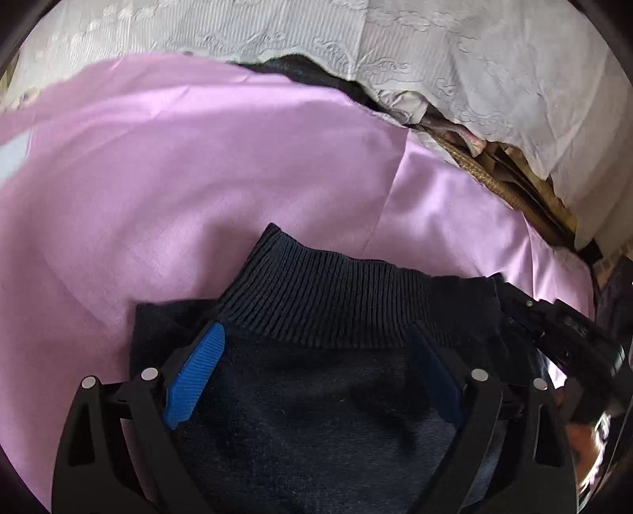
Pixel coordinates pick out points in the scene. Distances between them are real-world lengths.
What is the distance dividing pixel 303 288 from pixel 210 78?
0.270 meters

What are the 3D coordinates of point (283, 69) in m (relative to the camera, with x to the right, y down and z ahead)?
(-0.055, -0.336, 0.333)

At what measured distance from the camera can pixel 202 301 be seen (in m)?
0.109

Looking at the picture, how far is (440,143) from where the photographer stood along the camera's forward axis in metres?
0.371

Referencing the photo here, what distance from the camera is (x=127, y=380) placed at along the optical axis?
2.96 inches

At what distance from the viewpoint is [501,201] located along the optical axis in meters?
0.308

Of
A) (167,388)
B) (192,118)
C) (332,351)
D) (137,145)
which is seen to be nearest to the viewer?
(167,388)

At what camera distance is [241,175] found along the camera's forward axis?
0.566ft

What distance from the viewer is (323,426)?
0.283 ft

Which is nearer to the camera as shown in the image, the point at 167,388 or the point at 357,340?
the point at 167,388

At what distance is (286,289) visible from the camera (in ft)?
0.410

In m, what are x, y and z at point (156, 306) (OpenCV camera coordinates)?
(-0.077, 0.023, 0.099)

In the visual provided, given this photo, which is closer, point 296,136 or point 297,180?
point 297,180

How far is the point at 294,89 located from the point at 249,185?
180 millimetres

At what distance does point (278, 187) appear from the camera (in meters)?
0.178

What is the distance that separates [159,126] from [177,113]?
0.025m

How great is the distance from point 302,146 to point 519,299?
0.804 feet
